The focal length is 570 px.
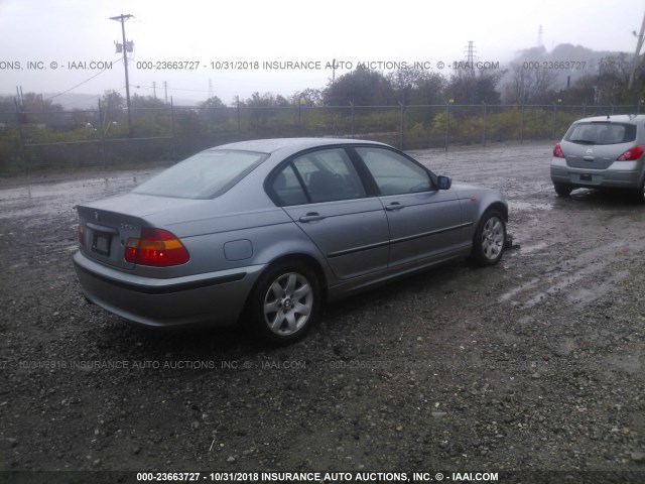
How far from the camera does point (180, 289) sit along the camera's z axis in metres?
3.69

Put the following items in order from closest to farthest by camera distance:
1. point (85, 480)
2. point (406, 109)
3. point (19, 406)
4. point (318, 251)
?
point (85, 480)
point (19, 406)
point (318, 251)
point (406, 109)

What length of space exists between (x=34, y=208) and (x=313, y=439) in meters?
9.38

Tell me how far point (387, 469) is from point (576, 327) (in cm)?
250

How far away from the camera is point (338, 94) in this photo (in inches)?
1292

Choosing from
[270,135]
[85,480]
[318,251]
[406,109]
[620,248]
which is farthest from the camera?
[406,109]

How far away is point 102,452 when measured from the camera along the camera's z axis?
306 cm

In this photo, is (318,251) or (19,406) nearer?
(19,406)

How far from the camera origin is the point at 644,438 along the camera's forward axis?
3.09 meters

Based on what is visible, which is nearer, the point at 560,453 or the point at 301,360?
the point at 560,453

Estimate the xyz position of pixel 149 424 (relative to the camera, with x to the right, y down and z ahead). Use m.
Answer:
(-1.02, 1.07, 3.33)

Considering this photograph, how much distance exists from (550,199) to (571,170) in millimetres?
734

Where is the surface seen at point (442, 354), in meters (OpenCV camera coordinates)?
(0.89, 0.83, 4.16)

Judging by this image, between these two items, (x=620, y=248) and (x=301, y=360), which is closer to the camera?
(x=301, y=360)

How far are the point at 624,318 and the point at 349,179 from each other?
261 centimetres

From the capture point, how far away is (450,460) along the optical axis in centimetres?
295

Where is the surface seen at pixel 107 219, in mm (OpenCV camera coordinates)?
(-1533, -162, 4031)

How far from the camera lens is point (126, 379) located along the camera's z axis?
3.87 meters

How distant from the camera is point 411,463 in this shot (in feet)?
9.62

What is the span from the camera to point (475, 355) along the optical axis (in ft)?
13.6

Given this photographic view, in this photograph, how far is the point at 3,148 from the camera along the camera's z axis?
17219 mm

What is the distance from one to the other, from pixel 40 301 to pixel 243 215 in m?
2.57

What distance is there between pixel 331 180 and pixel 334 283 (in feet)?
2.85
